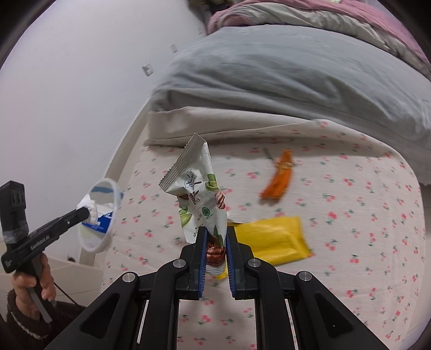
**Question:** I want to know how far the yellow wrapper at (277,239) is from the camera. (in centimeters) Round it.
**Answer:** 17 centimeters or so.

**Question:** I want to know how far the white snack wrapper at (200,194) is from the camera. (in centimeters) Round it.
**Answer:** 12 centimeters or so.

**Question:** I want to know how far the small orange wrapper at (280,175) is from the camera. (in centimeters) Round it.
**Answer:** 21 centimeters or so.

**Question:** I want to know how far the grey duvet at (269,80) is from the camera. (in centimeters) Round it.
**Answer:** 19 centimeters or so.

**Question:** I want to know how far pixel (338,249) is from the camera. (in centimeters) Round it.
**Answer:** 16 centimeters or so.

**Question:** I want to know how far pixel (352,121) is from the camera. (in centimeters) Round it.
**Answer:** 18 centimeters or so.

